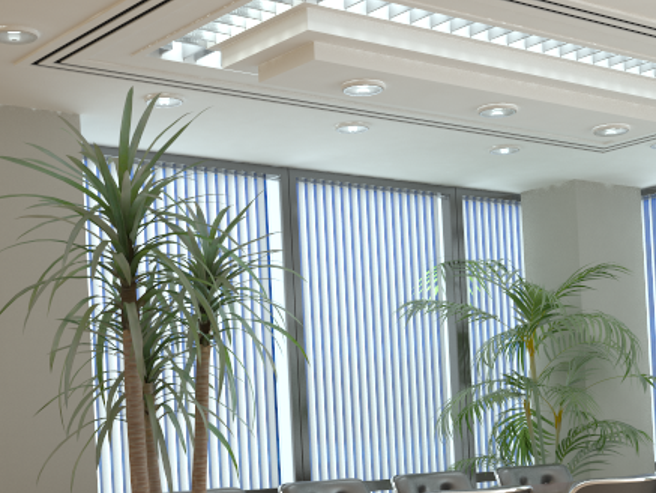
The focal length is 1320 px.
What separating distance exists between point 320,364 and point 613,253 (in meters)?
2.67

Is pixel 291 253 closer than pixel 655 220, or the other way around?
pixel 291 253

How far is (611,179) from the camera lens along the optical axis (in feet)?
34.6

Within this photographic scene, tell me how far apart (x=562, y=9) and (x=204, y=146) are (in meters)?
3.21

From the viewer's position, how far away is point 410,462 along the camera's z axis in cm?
1003

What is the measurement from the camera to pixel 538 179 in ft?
34.2

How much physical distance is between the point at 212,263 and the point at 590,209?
716cm

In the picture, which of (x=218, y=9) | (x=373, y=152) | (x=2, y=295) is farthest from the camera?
(x=373, y=152)

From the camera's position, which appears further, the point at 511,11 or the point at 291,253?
the point at 291,253

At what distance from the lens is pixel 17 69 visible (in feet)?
22.9

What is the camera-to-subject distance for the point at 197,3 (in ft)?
20.0

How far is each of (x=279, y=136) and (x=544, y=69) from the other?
212 centimetres

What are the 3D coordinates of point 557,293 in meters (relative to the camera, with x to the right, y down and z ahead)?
(1.70, 0.35, 9.74)

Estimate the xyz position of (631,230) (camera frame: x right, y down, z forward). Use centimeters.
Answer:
(247, -13, 1079)

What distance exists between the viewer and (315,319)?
381 inches

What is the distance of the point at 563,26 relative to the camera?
259 inches

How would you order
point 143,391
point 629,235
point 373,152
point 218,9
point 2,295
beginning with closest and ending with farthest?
point 143,391 < point 218,9 < point 2,295 < point 373,152 < point 629,235

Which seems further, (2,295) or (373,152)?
(373,152)

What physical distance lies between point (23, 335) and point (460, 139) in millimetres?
3183

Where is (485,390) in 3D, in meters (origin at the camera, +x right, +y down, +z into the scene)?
(1.27, 1.15, 10.59)

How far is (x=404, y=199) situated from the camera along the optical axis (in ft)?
34.0

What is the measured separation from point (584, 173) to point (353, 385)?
7.98ft

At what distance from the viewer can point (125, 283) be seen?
3618 millimetres
